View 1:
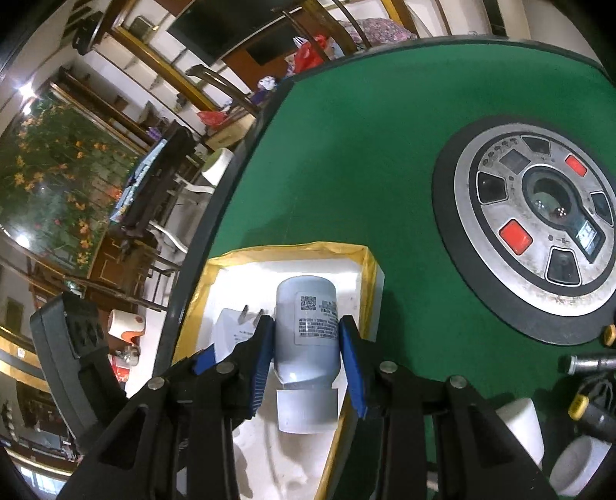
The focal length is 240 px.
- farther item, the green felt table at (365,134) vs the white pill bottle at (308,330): the green felt table
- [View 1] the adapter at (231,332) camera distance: 7 inches
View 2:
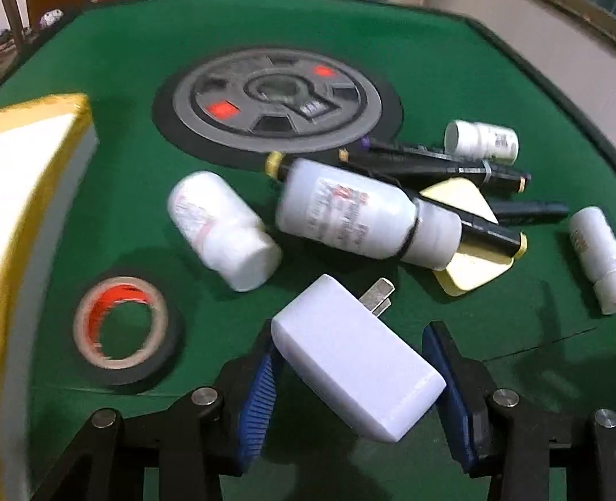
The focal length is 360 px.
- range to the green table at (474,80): 15 inches
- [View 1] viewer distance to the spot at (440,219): 7 inches
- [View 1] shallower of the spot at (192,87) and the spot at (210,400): the spot at (210,400)
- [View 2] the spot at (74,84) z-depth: 12 inches
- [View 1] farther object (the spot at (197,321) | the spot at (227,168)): the spot at (227,168)
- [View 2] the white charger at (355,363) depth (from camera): 3 inches
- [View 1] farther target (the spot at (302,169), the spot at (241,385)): the spot at (302,169)
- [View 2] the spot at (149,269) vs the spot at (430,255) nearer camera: the spot at (430,255)
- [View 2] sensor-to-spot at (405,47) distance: 16 inches
